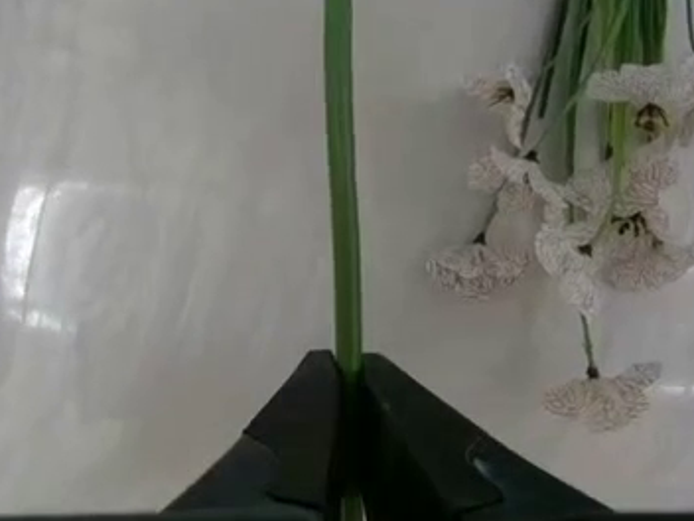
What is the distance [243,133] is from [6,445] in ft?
0.414

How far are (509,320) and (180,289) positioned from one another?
11.5cm

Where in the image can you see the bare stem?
[347,289]

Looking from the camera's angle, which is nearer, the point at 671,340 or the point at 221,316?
the point at 221,316

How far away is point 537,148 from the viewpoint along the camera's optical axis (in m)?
0.232

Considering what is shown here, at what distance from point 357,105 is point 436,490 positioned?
17.6cm

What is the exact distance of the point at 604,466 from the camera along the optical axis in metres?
0.241

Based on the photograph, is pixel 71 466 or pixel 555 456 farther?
pixel 555 456

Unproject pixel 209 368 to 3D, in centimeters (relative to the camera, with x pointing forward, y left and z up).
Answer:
(20.8, 4.6, -3.6)

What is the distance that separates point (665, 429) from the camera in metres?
0.247

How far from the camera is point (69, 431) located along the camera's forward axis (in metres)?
0.196

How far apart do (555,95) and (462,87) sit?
33 mm

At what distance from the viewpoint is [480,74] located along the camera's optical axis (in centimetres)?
23.3

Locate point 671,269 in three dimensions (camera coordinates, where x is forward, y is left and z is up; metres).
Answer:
(0.232, -0.112, -0.003)

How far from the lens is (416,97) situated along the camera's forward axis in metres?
0.227

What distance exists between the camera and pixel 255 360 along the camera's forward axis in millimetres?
211

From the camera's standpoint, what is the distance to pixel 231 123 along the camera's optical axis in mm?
211

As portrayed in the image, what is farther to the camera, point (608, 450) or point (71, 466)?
point (608, 450)
